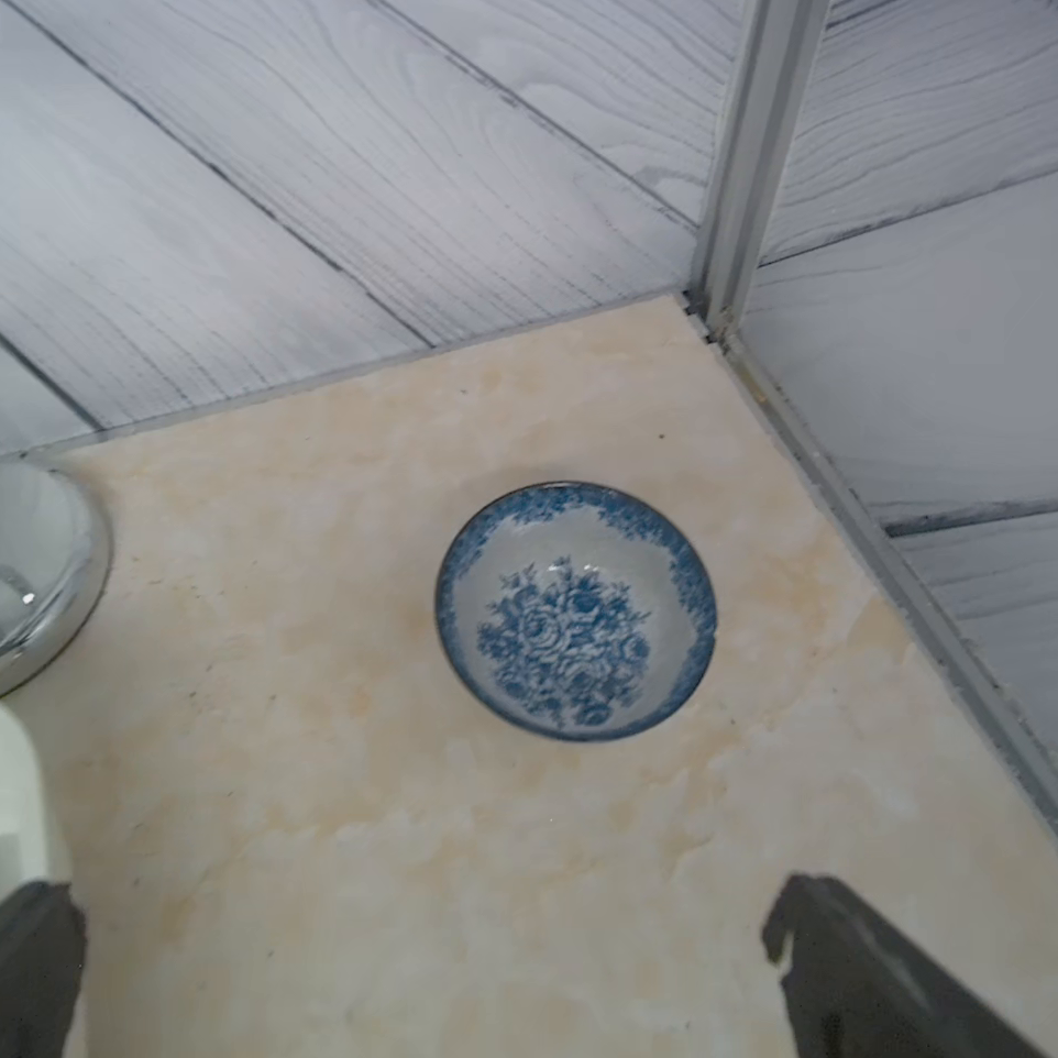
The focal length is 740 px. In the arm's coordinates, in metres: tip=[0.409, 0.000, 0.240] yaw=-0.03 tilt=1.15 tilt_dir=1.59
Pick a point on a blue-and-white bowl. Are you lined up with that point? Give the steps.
Blue-and-white bowl: at (574, 608)
Spot straight below the gripper: (498, 1034)
Gap right in the picture ≈ 0.043 m
Gap up in the picture ≈ 0.148 m
Picture right, in the arm's axes = (cos(yaw), sin(yaw)) = (cos(-0.03), sin(-0.03)) = (1.000, -0.030)
Picture up, in the arm's axes = (-sin(yaw), cos(yaw)) = (0.030, 1.000)
Move = gap right × picture right + gap up × picture up = 0.043 × (1.000, -0.030) + 0.148 × (0.030, 1.000) = (0.047, 0.147) m
Goal = tip + move = (0.409, 0.000) + (0.047, 0.147) = (0.456, 0.147) m
Length of the move = √(0.047² + 0.147²) = 0.154 m
Lined up (within 0.02 m)? 0.154 ≥ 0.02, so no
